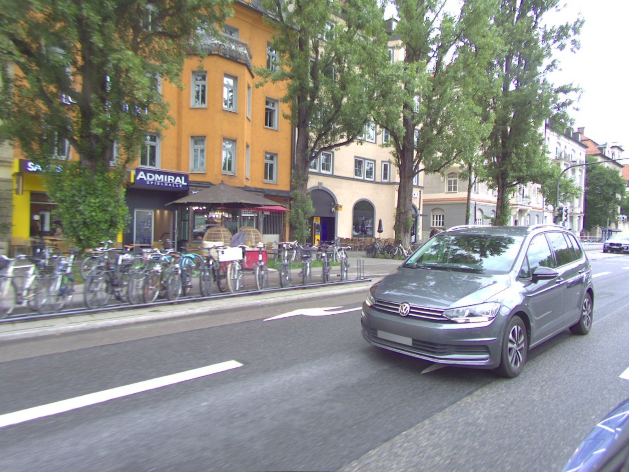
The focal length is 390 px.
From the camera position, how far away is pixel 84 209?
10.5 meters

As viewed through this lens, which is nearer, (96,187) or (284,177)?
(96,187)

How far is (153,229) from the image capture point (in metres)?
23.2

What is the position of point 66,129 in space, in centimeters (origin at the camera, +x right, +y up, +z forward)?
(-681, 280, 1036)

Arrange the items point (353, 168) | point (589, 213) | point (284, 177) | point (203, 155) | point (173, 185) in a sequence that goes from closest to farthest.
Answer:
point (173, 185), point (203, 155), point (284, 177), point (353, 168), point (589, 213)

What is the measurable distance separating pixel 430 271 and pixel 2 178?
17690 millimetres

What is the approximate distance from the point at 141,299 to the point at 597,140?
96.7m

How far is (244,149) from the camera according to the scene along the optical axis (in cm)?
2139

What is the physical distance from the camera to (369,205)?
31.8 metres

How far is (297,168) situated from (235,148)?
612 cm

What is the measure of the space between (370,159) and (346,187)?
11.9ft

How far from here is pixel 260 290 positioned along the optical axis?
892 centimetres

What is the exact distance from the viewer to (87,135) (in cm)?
1099

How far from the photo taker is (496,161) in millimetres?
29612

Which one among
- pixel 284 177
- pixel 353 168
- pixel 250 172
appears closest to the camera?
pixel 250 172

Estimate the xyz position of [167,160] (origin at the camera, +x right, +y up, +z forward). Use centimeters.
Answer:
(-765, 377, 1996)

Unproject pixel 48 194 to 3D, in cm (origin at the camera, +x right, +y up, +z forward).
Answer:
(-727, 110, 1033)

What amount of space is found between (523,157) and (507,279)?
25827mm

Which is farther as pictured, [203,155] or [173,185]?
[203,155]

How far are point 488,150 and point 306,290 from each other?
2480 cm

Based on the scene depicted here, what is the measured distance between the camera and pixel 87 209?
10532 mm

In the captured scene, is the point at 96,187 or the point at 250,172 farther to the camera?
the point at 250,172

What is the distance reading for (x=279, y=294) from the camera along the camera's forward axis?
881 cm
